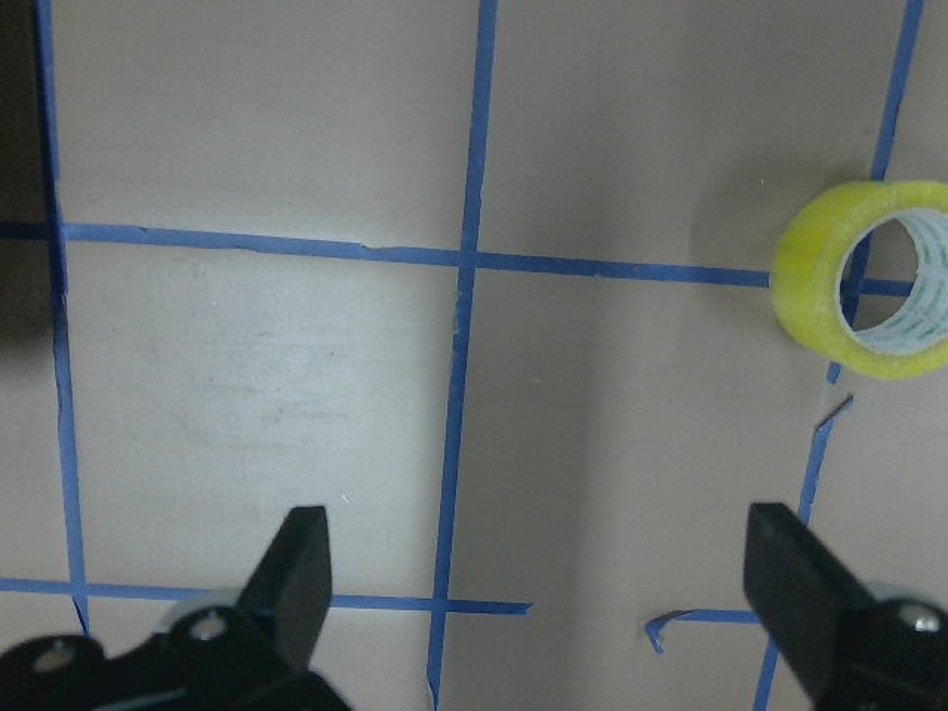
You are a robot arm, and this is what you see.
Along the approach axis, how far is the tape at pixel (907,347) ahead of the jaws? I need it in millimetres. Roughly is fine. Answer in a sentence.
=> I'd say 245 millimetres.
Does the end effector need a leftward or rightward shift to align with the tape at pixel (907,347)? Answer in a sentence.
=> It's right for the tape at pixel (907,347).
